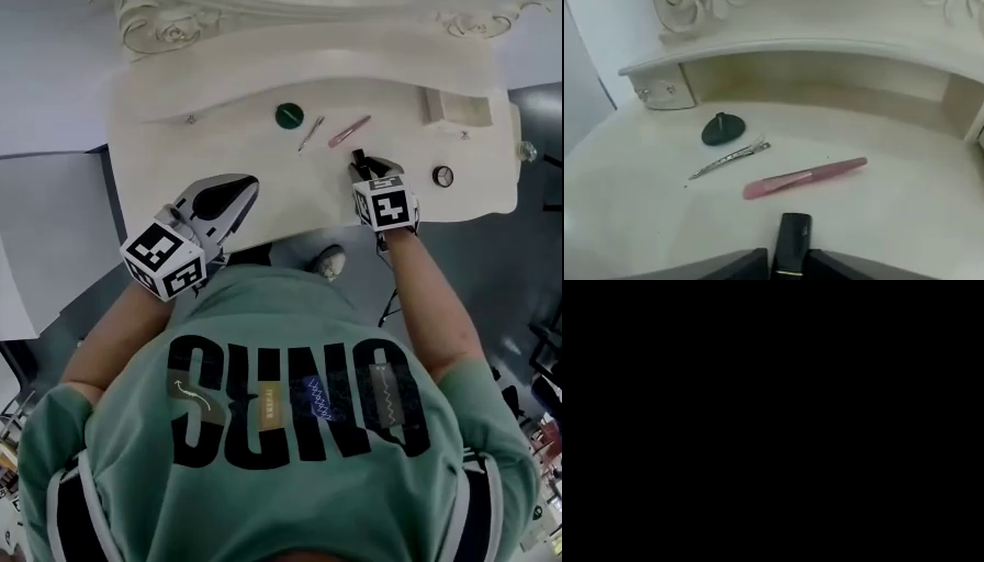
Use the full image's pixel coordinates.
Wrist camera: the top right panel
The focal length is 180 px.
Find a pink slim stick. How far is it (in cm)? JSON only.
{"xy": [805, 177], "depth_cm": 15.3}
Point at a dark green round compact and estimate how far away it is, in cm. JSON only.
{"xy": [721, 129], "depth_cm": 20.1}
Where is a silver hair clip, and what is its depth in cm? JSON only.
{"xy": [726, 159], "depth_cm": 18.3}
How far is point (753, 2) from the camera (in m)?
0.221
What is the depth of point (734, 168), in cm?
17.7
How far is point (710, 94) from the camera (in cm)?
27.1
